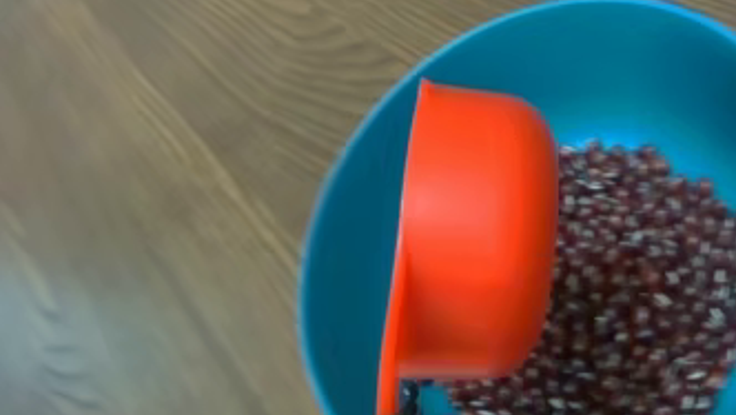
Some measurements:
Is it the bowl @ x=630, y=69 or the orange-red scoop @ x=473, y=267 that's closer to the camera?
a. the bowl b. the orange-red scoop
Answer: b
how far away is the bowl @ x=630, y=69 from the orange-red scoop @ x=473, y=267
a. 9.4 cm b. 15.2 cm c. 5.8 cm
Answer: b
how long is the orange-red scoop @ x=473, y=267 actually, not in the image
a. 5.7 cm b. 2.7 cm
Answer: a
